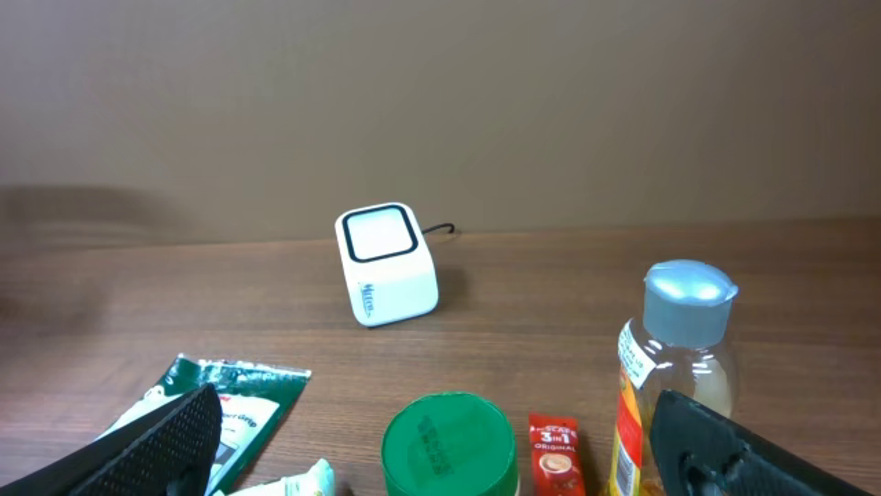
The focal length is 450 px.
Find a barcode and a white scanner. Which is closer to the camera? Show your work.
Barcode: at (625, 466), depth ~ 22.3 cm
White scanner: at (383, 248), depth ~ 45.7 cm
Depths: 22.3 < 45.7
Closer: barcode
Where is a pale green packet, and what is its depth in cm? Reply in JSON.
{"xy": [258, 387], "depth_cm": 38.4}
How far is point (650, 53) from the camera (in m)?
0.51
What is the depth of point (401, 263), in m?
0.44
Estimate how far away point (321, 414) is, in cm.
35.6
